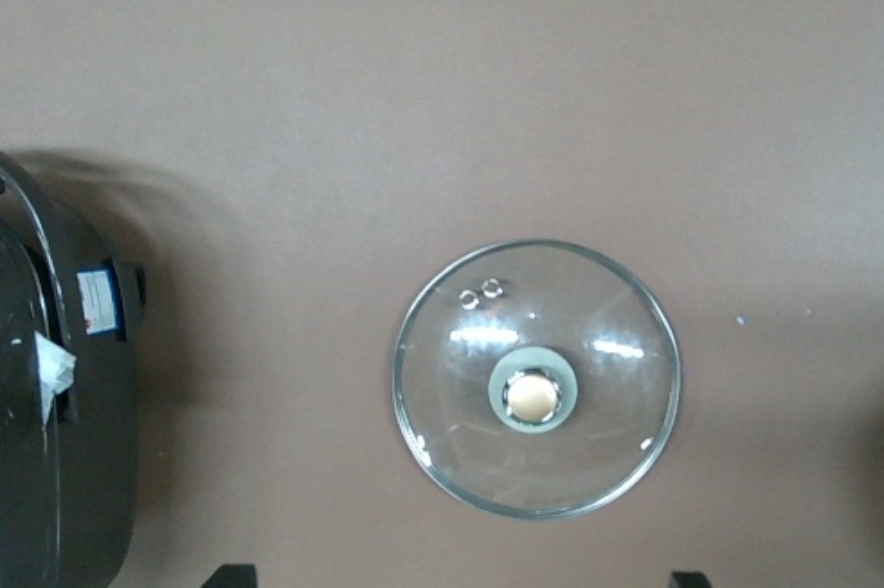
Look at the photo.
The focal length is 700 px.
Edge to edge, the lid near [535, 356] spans 0.24 m.
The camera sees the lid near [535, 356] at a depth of 0.55 m.
